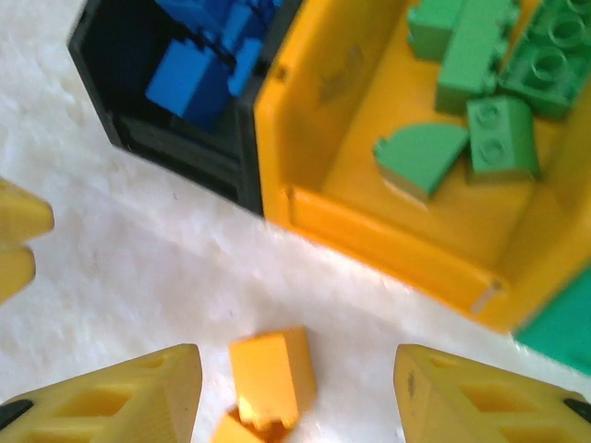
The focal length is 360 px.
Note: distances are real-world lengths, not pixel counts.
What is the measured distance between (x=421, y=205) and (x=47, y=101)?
0.313m

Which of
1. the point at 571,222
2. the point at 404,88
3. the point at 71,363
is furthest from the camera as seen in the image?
the point at 71,363

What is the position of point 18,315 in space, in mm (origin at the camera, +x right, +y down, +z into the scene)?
(-220, 71, 285)

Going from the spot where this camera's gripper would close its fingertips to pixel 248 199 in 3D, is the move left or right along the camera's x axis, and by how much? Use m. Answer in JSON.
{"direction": "left", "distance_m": 0.024}

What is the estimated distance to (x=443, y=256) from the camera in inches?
5.68

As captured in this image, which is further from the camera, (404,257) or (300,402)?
(300,402)

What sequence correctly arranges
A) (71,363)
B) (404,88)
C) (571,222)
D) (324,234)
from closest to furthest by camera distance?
1. (571,222)
2. (324,234)
3. (404,88)
4. (71,363)

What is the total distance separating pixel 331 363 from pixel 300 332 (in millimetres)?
24

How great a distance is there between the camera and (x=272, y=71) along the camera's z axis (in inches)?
5.53

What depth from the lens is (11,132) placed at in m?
0.315

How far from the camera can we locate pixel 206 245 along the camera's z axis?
0.235m

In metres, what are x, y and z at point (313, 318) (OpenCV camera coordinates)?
(0.010, 0.053, 0.205)

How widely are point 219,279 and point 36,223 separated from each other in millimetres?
102

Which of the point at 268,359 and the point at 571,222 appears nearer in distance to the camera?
the point at 571,222

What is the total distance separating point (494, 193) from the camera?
17.8cm

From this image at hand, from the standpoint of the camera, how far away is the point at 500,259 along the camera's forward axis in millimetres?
172

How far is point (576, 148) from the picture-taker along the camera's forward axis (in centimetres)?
13.4

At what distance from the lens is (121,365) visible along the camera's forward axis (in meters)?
0.077

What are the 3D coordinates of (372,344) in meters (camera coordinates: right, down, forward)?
(0.041, 0.063, 0.193)

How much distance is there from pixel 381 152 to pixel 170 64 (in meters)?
0.140

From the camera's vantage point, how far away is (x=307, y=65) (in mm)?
141

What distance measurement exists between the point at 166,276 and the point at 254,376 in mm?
99

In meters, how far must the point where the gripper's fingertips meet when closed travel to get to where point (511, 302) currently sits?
0.088

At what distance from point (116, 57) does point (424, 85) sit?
0.559ft

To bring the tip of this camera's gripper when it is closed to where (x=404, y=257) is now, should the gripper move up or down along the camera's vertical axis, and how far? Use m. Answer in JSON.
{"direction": "up", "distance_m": 0.021}

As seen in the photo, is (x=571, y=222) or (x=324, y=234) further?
(x=324, y=234)

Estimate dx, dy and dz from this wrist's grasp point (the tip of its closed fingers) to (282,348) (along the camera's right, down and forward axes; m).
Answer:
(-0.007, 0.025, 0.083)
